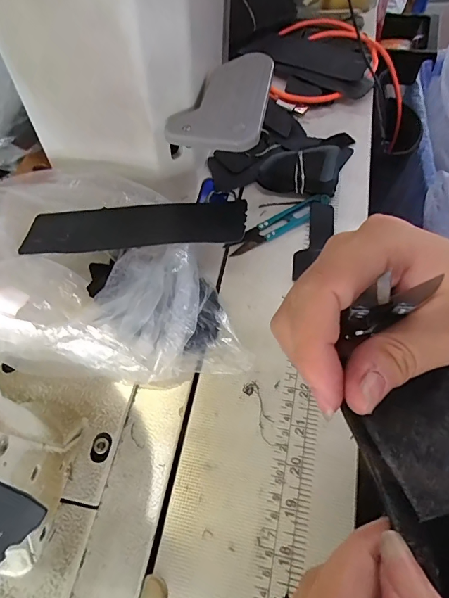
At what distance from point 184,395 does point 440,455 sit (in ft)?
0.612

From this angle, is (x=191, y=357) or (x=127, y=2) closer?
(x=127, y=2)

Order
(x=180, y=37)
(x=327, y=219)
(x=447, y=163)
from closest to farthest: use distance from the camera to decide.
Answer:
(x=180, y=37), (x=327, y=219), (x=447, y=163)

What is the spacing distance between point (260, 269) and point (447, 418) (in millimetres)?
210

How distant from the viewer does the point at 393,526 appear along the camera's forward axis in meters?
0.116

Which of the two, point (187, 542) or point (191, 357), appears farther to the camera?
point (191, 357)

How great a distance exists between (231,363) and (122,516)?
12.3cm

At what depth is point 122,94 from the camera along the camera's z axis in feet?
0.896

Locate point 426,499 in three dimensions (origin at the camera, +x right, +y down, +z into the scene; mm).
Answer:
(62, 62, 121)

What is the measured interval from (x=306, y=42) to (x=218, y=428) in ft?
1.474

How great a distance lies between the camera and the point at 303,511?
243 mm

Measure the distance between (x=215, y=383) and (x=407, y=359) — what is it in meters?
0.173

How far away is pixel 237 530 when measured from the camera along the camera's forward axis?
243 millimetres

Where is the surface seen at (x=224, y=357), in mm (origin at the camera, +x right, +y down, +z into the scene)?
(0, 44, 297)

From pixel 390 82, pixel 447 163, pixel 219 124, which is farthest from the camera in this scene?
pixel 447 163

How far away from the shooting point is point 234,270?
33.9 cm

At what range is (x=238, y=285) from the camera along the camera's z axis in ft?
1.090

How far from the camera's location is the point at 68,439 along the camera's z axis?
246 mm

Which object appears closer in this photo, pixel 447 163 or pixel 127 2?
pixel 127 2

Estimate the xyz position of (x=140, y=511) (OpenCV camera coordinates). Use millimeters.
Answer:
(-54, 136, 250)

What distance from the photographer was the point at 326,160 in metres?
0.344

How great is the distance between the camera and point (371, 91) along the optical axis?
0.422 meters

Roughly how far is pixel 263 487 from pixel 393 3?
3.241ft
